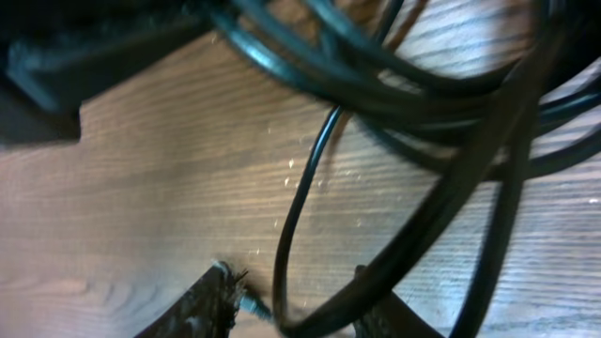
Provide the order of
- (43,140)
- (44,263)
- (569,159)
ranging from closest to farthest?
(43,140)
(569,159)
(44,263)

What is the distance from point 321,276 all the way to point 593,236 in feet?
0.398

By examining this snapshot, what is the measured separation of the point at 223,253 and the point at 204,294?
0.140m

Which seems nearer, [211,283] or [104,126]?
[211,283]

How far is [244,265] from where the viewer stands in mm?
198

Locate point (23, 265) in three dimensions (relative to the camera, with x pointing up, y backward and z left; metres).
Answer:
(-0.113, -0.348, 0.317)

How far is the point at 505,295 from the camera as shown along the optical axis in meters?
0.134

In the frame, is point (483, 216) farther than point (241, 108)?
No

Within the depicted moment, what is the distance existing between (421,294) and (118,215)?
23.4cm

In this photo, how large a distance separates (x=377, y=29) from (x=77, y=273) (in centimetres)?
34.2

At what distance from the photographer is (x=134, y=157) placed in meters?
0.231

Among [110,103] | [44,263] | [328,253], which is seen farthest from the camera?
[44,263]

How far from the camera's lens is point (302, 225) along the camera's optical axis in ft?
0.571

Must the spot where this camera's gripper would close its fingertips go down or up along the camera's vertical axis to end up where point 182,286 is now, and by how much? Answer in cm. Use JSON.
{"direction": "down", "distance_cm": 5.5}

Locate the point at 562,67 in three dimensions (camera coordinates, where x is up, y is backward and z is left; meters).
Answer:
(0.037, -0.110, -0.096)

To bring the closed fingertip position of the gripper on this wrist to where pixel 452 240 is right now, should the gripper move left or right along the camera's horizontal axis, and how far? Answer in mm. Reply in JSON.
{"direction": "right", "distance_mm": 71}

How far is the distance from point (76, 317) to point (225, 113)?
11.48 inches

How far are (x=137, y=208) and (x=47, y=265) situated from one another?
180 millimetres

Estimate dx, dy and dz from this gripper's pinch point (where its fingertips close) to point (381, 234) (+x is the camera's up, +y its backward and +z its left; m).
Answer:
(0.001, -0.060, -0.043)

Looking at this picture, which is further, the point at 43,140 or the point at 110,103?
the point at 110,103

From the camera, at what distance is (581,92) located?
112 millimetres

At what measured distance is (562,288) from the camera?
0.124 m

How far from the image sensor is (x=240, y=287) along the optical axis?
0.663 ft

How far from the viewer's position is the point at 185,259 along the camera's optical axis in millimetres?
223

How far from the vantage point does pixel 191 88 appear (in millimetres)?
195

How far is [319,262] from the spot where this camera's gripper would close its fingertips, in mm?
81

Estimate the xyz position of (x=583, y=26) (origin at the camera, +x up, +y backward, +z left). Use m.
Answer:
(0.050, -0.107, -0.101)
